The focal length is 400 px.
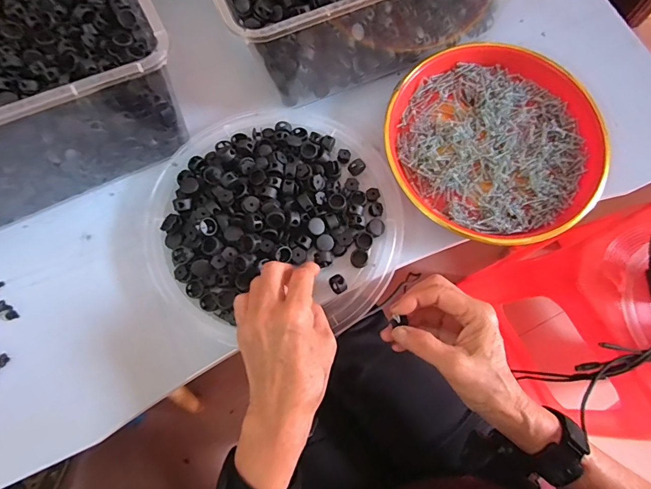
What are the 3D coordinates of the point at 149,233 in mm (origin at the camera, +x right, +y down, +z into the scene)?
(-160, -11, 389)

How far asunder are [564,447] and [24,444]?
1.402 feet

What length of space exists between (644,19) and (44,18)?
1.697 meters

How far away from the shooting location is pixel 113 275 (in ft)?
1.277

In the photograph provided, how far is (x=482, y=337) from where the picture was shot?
310 millimetres

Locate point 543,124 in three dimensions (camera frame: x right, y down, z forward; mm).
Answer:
(231, -127, 404)

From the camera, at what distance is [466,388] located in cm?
30.4

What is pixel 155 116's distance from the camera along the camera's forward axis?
35.1 cm

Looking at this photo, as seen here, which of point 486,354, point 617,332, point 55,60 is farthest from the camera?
point 617,332

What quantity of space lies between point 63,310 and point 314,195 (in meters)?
0.244

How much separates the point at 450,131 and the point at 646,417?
552 mm

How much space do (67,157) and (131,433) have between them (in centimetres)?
87.3

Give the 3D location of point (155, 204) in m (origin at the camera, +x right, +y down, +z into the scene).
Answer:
(-0.160, -0.039, 0.397)

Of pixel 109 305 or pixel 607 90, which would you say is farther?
pixel 607 90

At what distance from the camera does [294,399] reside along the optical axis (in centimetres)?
30.2

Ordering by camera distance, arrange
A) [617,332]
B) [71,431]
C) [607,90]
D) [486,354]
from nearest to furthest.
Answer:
[486,354] < [71,431] < [607,90] < [617,332]

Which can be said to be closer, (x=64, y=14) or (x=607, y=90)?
(x=64, y=14)

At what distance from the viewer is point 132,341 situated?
376 millimetres

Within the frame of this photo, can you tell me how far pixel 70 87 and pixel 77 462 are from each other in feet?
3.372

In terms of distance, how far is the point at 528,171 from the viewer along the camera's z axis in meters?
0.395

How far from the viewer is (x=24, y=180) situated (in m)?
0.356

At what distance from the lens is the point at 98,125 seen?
1.106 feet
